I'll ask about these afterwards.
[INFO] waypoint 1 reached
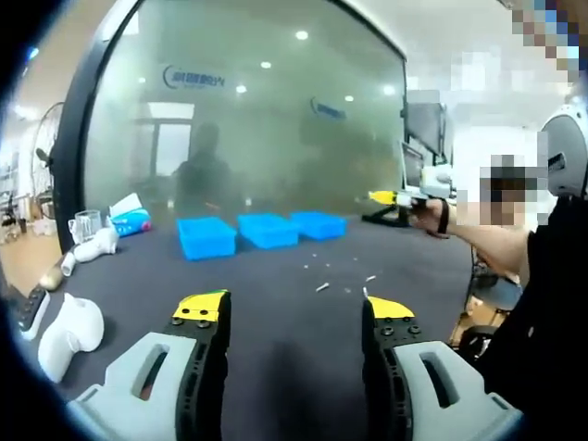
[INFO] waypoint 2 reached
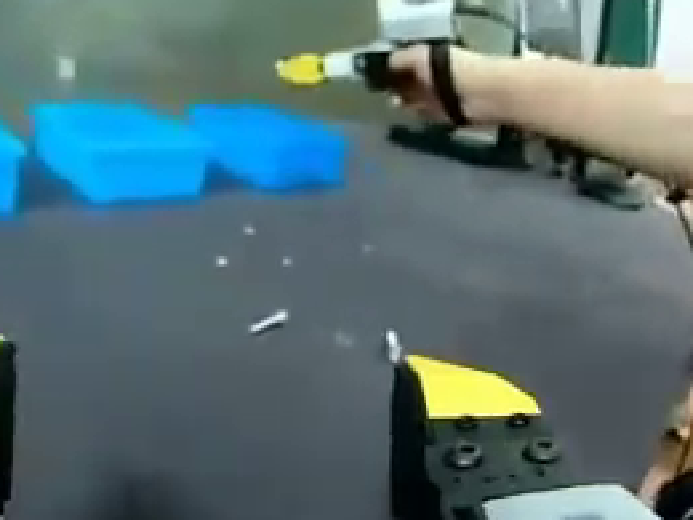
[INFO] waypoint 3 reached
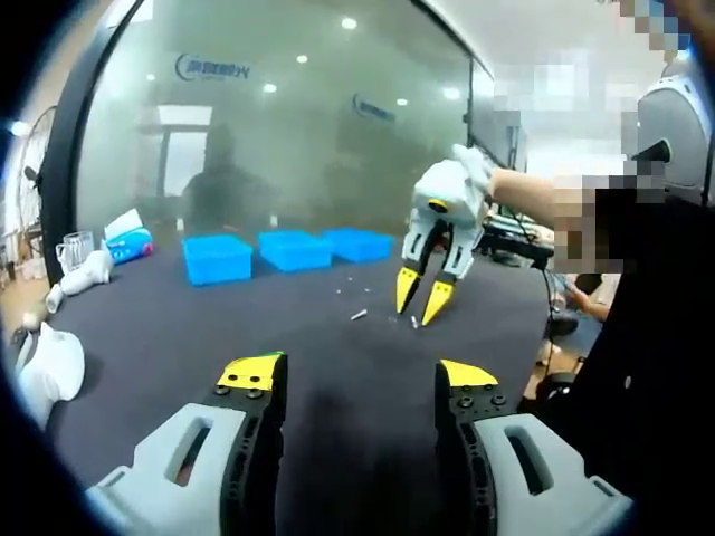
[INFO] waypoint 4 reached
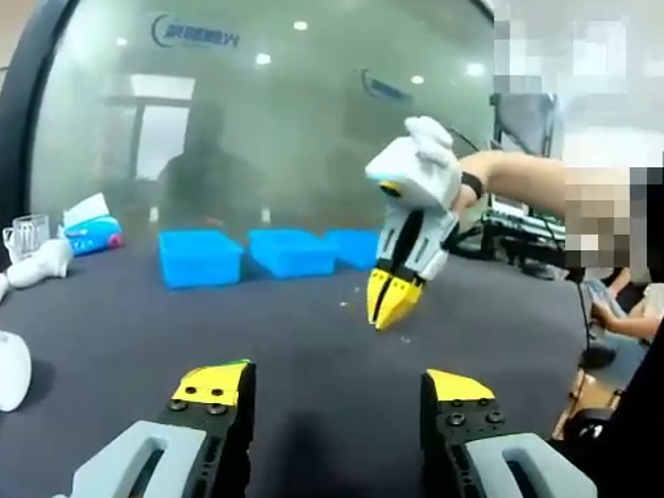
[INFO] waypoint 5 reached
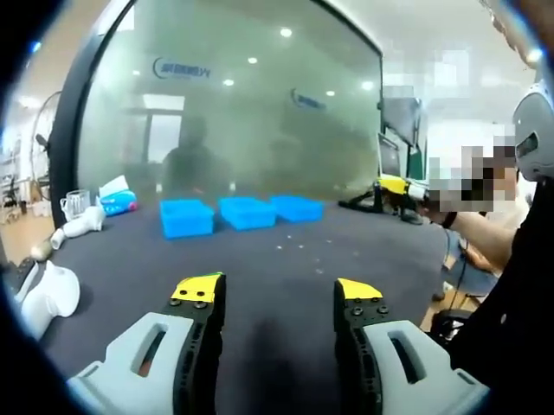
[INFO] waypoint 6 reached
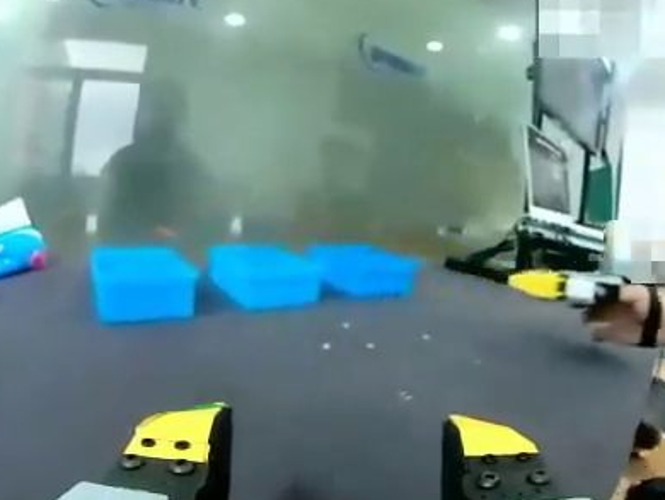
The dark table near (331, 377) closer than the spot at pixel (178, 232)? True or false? True.
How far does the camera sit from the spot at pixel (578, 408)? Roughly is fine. 0.24 metres.
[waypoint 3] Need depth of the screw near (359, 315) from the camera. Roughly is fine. 0.29 metres.
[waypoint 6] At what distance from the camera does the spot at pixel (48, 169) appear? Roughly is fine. 0.48 metres.
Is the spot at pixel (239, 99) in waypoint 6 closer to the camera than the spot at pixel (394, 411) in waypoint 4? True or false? False.
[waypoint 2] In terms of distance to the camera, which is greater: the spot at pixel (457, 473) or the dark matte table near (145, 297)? The dark matte table near (145, 297).
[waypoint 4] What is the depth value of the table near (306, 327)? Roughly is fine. 0.29 metres.
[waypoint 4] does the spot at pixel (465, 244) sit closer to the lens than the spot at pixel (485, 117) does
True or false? True.
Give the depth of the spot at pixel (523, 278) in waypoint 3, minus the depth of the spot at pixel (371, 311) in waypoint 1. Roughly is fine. 0.46 metres.
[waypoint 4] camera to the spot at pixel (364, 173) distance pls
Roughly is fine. 0.86 metres.
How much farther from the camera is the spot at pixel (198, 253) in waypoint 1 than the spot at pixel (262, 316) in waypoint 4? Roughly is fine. 0.06 metres.
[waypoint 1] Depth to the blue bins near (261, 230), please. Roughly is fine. 0.45 metres.
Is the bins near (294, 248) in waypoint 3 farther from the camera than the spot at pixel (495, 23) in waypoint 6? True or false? False.
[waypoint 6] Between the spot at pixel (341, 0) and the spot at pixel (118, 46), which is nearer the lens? The spot at pixel (118, 46).
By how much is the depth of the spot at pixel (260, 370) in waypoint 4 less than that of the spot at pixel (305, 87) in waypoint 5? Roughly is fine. 0.61 metres.
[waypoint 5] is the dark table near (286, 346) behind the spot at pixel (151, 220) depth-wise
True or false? False.
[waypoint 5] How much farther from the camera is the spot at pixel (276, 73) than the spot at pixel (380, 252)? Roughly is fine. 0.36 metres.
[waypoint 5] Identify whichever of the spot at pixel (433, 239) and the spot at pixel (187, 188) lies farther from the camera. The spot at pixel (187, 188).
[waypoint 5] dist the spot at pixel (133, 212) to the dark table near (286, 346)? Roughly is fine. 0.59 metres.
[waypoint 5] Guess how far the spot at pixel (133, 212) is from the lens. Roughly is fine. 0.45 metres.
